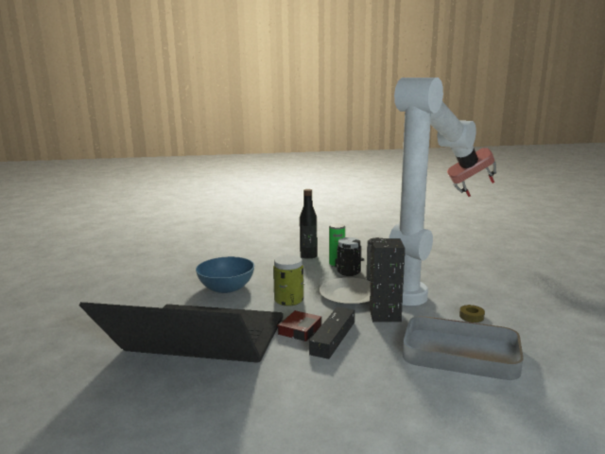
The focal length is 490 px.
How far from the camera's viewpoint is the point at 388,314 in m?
1.207

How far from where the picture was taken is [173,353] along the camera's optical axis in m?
1.088

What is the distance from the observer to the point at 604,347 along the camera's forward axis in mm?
1077

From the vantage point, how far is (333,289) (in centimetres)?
139.1

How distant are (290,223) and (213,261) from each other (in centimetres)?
61.3

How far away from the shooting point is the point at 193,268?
158.5cm

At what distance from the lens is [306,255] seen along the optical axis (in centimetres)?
164.2

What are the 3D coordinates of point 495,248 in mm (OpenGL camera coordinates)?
(689, -77, -1712)

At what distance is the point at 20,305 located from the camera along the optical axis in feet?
4.424

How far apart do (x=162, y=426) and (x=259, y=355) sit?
0.800 feet

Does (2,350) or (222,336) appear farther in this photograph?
(2,350)

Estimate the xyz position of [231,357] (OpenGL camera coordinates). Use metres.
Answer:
(-0.152, -0.279, -1.057)

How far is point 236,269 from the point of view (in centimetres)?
148.6

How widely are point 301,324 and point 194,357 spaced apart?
25.1 cm

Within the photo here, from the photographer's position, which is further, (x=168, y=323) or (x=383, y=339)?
(x=383, y=339)

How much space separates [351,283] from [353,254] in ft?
0.309

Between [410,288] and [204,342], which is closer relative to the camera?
[204,342]
